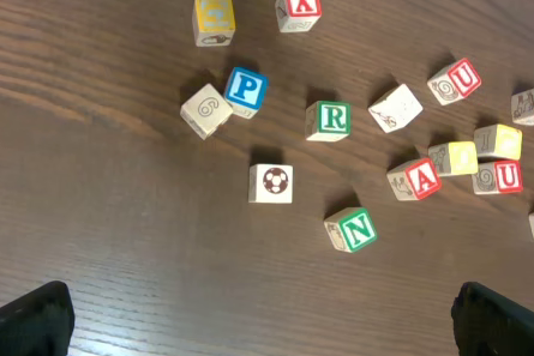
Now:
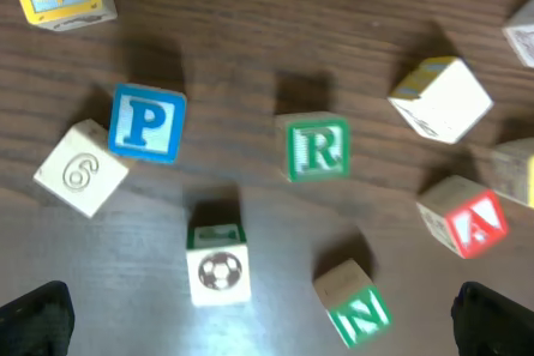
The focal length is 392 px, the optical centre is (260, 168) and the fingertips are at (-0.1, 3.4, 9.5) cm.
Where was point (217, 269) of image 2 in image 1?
[274, 178]
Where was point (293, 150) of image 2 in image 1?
[320, 115]
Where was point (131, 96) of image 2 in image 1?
[241, 73]
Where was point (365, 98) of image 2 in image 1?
[355, 108]
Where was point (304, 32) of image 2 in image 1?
[323, 68]
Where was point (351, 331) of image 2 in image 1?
[351, 239]
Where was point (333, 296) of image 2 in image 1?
[339, 217]
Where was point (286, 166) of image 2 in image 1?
[316, 125]
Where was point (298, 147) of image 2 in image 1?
[323, 114]
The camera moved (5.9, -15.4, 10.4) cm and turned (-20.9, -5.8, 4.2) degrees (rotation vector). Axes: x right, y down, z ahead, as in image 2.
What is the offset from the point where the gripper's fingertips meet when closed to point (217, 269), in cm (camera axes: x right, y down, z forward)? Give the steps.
Match in image 1: (274, 178)
Lens distortion: small
Corrected for the turn = (274, 178) rotated by (20.9, 5.8, -4.2) degrees = (312, 26)
Parallax in y = 26 − 269 = -243 px
Pixels from centre = 26 − 168 = -142 px
Depth = (focal length × move down − pixels from centre × move ahead) ÷ parallax = (392 × (-15.4) − (-142) × 10.4) ÷ (-243) = (-6036.8 − (-1476.8)) ÷ (-243) = -4560 ÷ (-243) = 18.8 cm
Right of the camera = (x − centre x) × depth ÷ focal length = (217 − 260) × 18.8 ÷ 392 = -2.1 cm
Down from the camera = (y − centre y) × depth ÷ focal length = (269 − 168) × 18.8 ÷ 392 = 4.8 cm
From the fingertips = (right, down, depth) − fingertips = (-2.1, 4.8, 18.8) − (-0.1, 3.4, 9.5) = (-2.0, 1.4, 9.3) cm
Between the fingers? no
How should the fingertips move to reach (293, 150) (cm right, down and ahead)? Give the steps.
Match in image 1: (320, 115)
Lens distortion: small
Corrected for the turn = (320, 115) rotated by (20.9, 5.8, -4.2) degrees = (362, -56)
Parallax in y = -56 − 150 = -206 px
Pixels from centre = -56 − 168 = -224 px
Depth = (focal length × move down − pixels from centre × move ahead) ÷ parallax = (392 × (-15.4) − (-224) × 10.4) ÷ (-206) = (-6036.8 − (-2329.6)) ÷ (-206) = -3707.2 ÷ (-206) = 18.0 cm
Right of the camera = (x − centre x) × depth ÷ focal length = (293 − 260) × 18.0 ÷ 392 = 1.5 cm
Down from the camera = (y − centre y) × depth ÷ focal length = (150 − 168) × 18.0 ÷ 392 = -0.8 cm
From the fingertips = (right, down, depth) − fingertips = (1.5, -0.8, 18.0) − (-0.1, 3.4, 9.5) = (1.6, -4.2, 8.5) cm
Between the fingers? no
